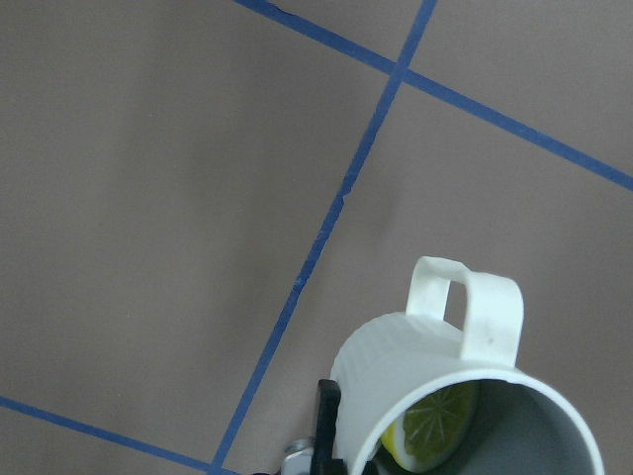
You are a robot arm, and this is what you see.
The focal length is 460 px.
**Question:** How far is pixel (457, 348) from where the picture was taken?
**Answer:** About 17 centimeters.

**Question:** Determine whether pixel (147, 301) is positioned farther from the camera than pixel (87, 59). True or false?
**Answer:** True.

**Question:** Estimate depth: pixel (197, 200).
**Answer:** Approximately 37 centimeters.

**Question:** Report the depth value at pixel (334, 130).
**Answer:** Approximately 36 centimeters.

**Question:** Distance of pixel (579, 204) from the lens?
**Answer:** I'd estimate 38 centimeters.

**Question:** I need to know: is pixel (86, 81) over 50 centimeters from the camera? True or false?
**Answer:** False.

